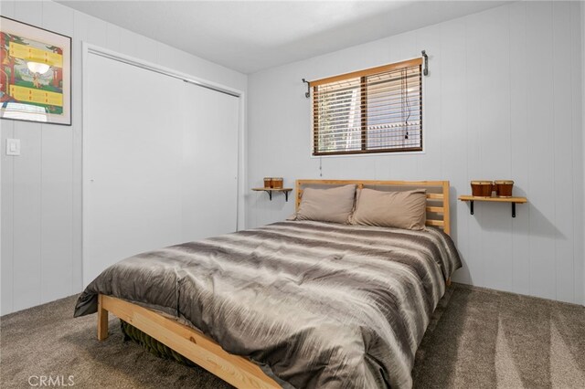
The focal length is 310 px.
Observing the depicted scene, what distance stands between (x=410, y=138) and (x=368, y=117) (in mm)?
525

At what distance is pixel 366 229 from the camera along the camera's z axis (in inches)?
104

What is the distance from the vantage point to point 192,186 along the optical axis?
12.2 feet

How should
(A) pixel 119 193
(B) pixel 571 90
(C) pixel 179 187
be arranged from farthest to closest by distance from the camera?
1. (C) pixel 179 187
2. (A) pixel 119 193
3. (B) pixel 571 90

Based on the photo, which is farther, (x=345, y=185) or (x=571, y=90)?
(x=345, y=185)

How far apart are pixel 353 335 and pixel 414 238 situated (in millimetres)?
1475

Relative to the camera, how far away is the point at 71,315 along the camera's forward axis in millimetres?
2275

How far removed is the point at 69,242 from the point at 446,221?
3341 millimetres

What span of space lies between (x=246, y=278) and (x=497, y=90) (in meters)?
2.66

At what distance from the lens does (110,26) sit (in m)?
2.90

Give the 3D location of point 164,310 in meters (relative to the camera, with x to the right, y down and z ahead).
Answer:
(-0.62, 0.57, 1.50)

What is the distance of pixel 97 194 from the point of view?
283 cm

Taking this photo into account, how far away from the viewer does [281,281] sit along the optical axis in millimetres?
1367

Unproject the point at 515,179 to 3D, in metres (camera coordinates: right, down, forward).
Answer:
(1.88, -0.13, 2.59)

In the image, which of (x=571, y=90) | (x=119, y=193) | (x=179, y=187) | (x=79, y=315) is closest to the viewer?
(x=79, y=315)

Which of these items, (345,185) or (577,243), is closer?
(577,243)

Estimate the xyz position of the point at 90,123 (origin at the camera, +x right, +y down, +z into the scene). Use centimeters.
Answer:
(-183, -64, 278)

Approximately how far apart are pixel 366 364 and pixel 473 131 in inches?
98.7

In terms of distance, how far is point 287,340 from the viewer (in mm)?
1057

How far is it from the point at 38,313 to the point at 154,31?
270 cm

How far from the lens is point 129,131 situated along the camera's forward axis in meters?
3.08

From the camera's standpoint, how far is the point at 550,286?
8.13 ft

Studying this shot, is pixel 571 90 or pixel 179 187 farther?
pixel 179 187
